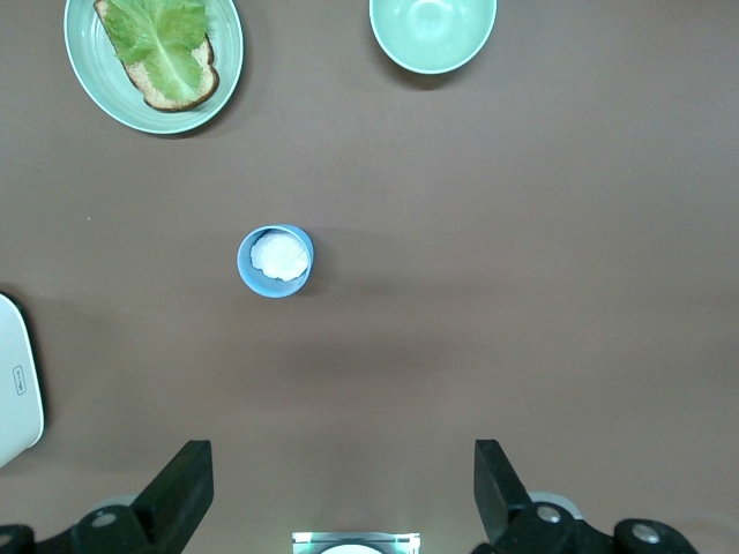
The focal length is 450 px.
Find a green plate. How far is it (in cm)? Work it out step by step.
Pixel: (427, 35)
Edges: (377, 36), (487, 36)
Size in the image = 487 - 377 = 110 px
Physical size ≈ 12.3 cm
Distance = focal length × physical size / size in the image = 450 × 12.3 / 110 = 50.3 cm
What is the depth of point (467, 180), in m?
0.56
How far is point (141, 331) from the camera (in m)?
0.61
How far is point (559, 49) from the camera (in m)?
0.53
